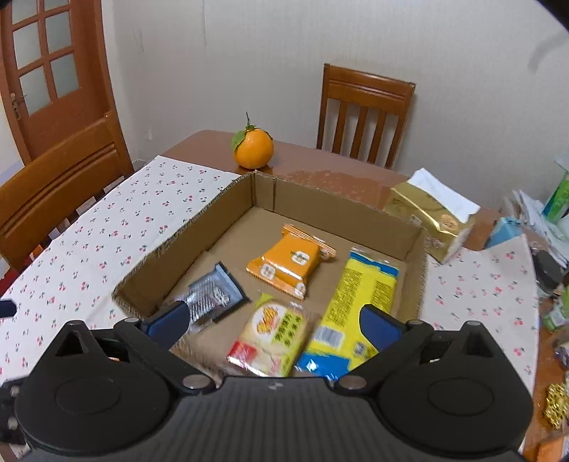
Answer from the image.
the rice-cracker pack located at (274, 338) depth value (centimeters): 23
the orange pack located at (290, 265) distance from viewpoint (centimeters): 29
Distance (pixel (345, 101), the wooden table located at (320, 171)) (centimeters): 67
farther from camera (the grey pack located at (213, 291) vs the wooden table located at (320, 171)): wooden table
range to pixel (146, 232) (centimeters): 37
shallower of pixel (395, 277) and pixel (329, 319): pixel (329, 319)
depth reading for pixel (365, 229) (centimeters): 33
